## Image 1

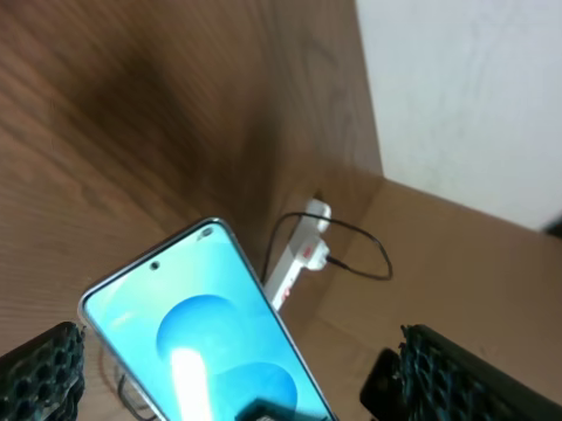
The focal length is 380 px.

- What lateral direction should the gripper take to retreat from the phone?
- Right.
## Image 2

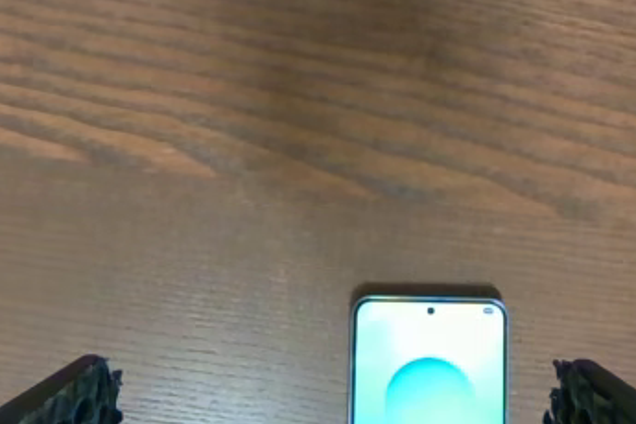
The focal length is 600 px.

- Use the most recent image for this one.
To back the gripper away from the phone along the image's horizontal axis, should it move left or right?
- Left.
